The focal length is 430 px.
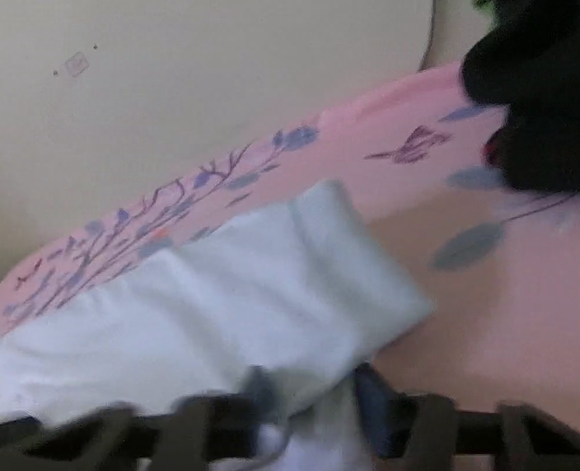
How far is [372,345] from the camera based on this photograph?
129mm

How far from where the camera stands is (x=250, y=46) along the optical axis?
0.427m

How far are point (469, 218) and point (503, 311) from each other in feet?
0.238

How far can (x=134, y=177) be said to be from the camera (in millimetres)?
562

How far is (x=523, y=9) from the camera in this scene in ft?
0.612

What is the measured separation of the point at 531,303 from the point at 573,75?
0.111m

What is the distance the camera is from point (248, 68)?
443 mm

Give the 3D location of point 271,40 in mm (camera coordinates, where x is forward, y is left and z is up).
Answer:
(418, 19, 202)

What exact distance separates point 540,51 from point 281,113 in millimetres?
319

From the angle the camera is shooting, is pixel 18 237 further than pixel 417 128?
Yes

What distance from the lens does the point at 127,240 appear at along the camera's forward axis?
0.488 meters

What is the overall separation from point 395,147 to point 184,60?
0.261 metres

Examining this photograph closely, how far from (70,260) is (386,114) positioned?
1.479 feet

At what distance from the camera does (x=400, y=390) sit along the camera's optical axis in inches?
5.96

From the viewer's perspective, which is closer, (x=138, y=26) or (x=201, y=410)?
(x=201, y=410)

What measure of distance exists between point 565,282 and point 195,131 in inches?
17.36

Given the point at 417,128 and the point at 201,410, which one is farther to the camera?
the point at 417,128

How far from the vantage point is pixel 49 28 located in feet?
1.454

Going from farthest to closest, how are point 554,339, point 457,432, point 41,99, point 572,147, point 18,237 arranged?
point 18,237 → point 41,99 → point 572,147 → point 554,339 → point 457,432

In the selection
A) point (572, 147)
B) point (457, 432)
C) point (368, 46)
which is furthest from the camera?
point (368, 46)

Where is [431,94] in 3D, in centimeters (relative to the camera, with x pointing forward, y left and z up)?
(39.1, -13.6, 13.8)

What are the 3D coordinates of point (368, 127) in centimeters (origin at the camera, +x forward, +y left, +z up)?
(40.8, -7.6, 10.5)

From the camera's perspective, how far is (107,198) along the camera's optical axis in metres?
0.595
